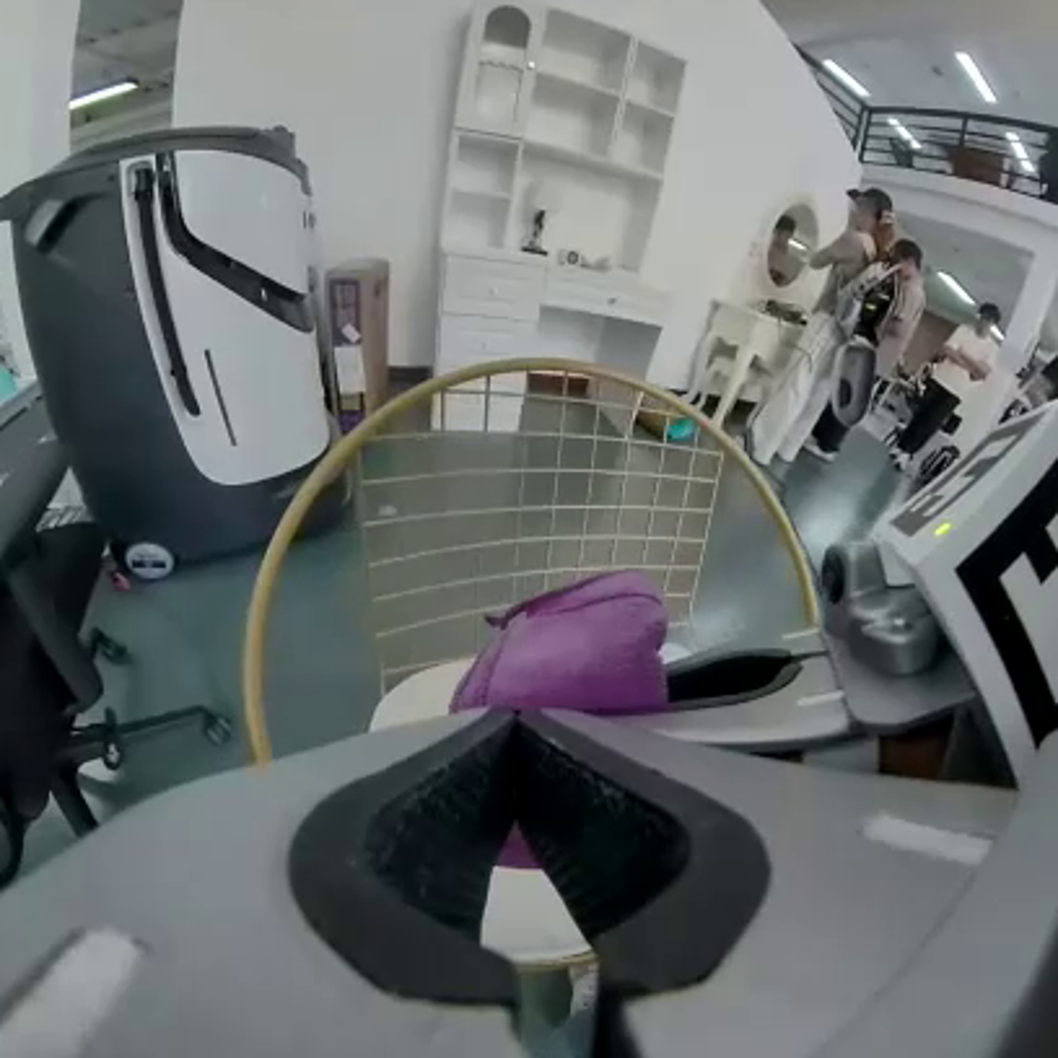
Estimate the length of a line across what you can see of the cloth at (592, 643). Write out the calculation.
Real size: about 7.3 cm
Edges: (488, 643), (662, 643)
Size in the image = 662 - 488 = 174 px
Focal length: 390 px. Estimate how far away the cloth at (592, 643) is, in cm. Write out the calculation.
Distance = focal length * real size / size in the image = 390 * 7.3 / 174 = 16.4 cm
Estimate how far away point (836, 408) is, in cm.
174.3
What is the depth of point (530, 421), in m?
1.88
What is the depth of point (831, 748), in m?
0.07
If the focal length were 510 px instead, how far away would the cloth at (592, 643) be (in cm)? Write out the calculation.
Distance = focal length * real size / size in the image = 510 * 7.3 / 174 = 21.4 cm
